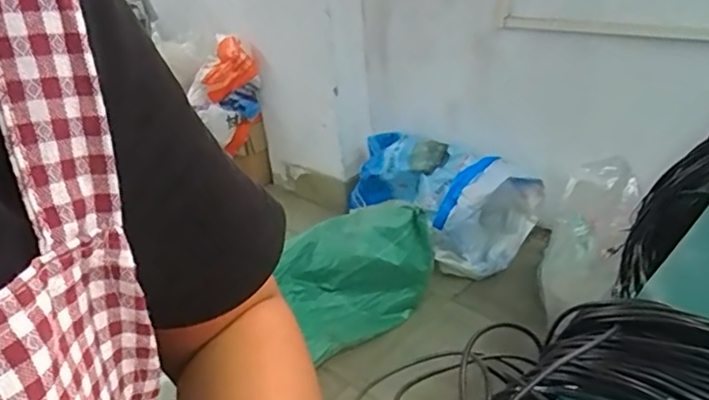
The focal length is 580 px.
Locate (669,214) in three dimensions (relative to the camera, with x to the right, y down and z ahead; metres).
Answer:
(0.361, 0.017, 0.660)

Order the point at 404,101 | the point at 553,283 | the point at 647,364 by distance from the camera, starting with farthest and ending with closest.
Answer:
1. the point at 404,101
2. the point at 553,283
3. the point at 647,364

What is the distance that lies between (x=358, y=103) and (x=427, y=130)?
0.801ft

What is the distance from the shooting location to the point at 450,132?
1805 mm

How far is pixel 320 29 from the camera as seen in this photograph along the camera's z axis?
1859 mm

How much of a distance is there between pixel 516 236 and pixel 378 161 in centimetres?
46.7

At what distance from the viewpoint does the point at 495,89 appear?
1600 millimetres

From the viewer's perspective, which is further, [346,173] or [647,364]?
[346,173]

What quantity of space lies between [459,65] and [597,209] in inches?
25.79

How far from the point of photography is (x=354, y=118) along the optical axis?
1899 millimetres

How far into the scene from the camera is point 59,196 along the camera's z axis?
179 mm

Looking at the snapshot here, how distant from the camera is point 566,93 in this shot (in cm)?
143.7

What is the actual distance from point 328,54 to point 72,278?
69.54 inches

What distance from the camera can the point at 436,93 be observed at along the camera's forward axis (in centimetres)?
177.6

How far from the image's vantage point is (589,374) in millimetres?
361

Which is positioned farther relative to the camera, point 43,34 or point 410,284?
point 410,284

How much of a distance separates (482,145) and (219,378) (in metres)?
1.56

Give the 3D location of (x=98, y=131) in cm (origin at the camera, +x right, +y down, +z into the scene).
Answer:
(-8.2, -2.2, 18.5)

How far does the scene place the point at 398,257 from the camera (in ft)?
4.66

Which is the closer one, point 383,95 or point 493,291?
point 493,291

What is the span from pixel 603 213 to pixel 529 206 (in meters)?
0.37

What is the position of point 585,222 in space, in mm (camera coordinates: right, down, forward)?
(524, 51, 1310)

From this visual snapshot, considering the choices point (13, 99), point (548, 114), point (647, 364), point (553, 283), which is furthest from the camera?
point (548, 114)
